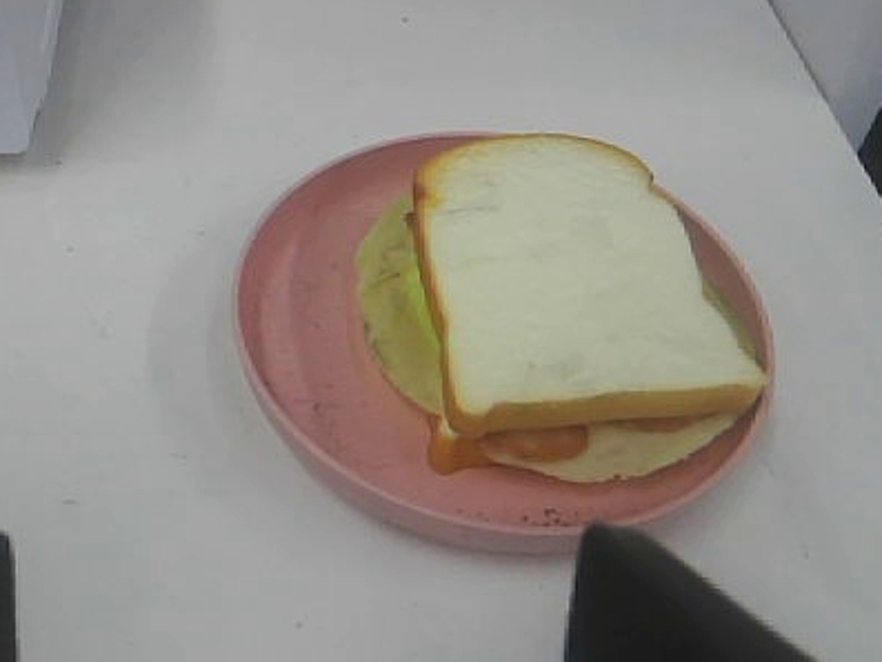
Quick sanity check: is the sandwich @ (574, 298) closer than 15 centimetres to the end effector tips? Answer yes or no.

No.

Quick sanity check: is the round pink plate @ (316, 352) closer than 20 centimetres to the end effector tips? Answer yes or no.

No.

